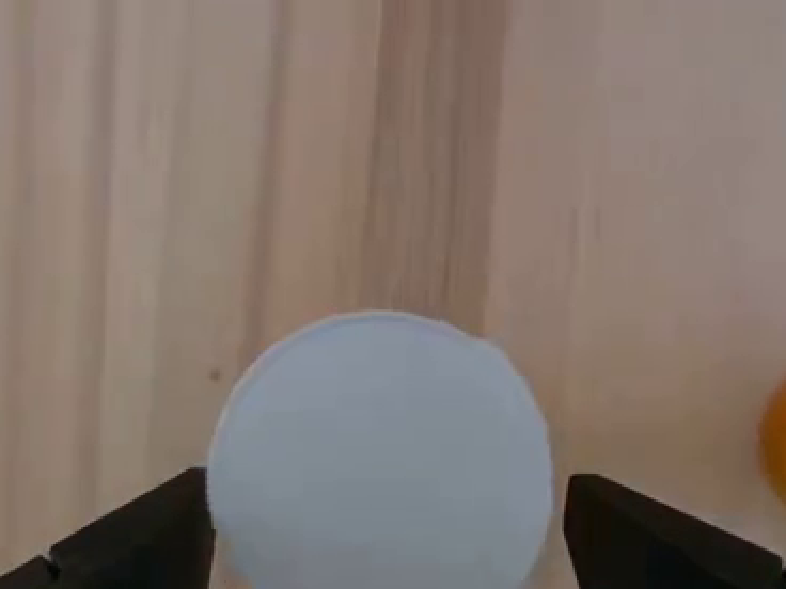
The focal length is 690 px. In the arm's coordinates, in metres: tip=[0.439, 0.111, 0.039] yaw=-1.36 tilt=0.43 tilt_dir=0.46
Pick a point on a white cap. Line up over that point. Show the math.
White cap: pixel (383, 451)
Going straight down, the gripper lands at: (407, 512)
Error right in the picture ≈ -0.002 m
Error up in the picture ≈ 0.010 m
Picture right, in the arm's axes = (cos(yaw), sin(yaw)) = (cos(-1.36), sin(-1.36)) = (0.209, -0.978)
Picture up, in the arm's axes = (-sin(yaw), cos(yaw)) = (0.978, 0.209)
Move = error right × picture right + error up × picture up = -0.002 × (0.209, -0.978) + 0.010 × (0.978, 0.209) = (0.009, 0.004) m
New position = tip + move = (0.439, 0.111) + (0.009, 0.004) = (0.448, 0.115) m
Distance to move = √(0.009² + 0.004²) = 0.010 m
Lined up to begin with (within 0.02 m)? 0.010 < 0.02, so yes
